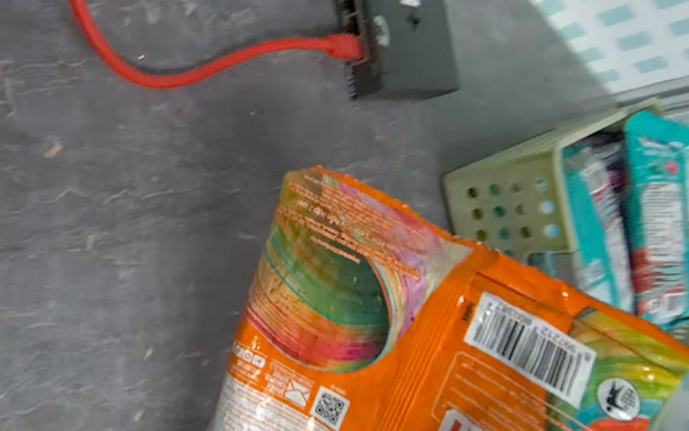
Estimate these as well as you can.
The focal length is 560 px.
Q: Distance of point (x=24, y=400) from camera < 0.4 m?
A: Yes.
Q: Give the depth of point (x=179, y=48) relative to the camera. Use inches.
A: 10.7 in.
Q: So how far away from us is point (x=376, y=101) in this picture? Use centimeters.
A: 40.5 cm.
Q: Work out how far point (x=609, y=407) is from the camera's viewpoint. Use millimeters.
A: 196 mm.
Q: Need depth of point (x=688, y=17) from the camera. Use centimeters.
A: 75.3 cm.
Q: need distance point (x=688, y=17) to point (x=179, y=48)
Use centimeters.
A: 67.6 cm.
